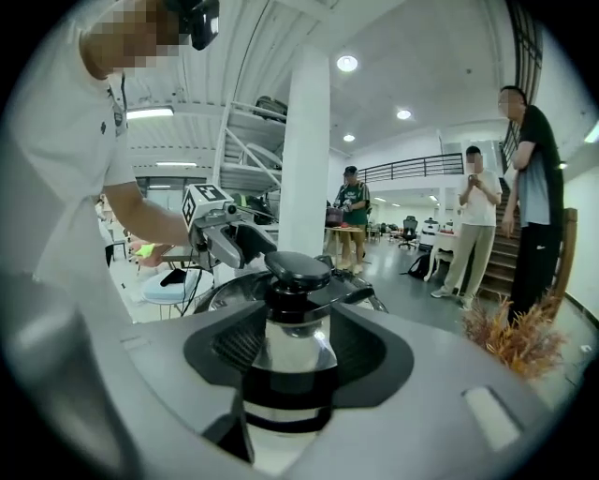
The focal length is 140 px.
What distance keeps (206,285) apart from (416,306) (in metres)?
1.942

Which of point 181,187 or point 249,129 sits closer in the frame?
point 249,129

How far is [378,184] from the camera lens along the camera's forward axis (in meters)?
5.765

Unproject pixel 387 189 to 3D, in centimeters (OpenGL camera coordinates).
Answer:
(374.6, 200.3, -543.3)

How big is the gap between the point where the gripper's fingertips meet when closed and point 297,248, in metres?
0.760

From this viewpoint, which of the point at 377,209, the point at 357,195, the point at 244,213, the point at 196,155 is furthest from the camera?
the point at 377,209

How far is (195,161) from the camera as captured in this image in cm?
357.1

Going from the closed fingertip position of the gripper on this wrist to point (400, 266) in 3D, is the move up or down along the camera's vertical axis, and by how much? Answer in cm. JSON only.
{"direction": "down", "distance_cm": 54.7}

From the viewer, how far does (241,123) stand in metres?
0.910

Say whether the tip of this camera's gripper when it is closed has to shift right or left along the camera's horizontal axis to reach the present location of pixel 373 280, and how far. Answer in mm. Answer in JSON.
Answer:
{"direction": "right", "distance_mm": 1059}

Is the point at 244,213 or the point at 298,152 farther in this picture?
the point at 244,213

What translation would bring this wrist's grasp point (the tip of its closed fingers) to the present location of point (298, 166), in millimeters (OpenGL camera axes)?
(-8, 468, -687)

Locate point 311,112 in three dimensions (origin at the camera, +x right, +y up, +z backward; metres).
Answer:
(0.072, 0.840, -0.778)

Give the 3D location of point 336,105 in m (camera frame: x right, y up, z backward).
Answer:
(1.218, 4.431, -3.721)

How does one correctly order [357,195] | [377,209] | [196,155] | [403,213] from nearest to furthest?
[357,195]
[196,155]
[403,213]
[377,209]

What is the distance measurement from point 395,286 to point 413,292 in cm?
25.8

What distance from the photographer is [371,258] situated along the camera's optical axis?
9.802ft

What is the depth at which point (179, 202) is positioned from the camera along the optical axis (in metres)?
4.066

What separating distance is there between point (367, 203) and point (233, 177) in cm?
186.8

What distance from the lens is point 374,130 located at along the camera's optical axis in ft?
15.568

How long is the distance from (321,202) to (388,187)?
6.062 m

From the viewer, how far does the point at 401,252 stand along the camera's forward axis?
3.569m

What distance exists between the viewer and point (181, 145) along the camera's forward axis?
8.735 ft

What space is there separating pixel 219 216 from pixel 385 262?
3.126 m

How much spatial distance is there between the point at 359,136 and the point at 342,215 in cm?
599.9

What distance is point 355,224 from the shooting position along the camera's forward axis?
7.055 feet

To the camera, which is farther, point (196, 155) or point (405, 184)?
point (405, 184)
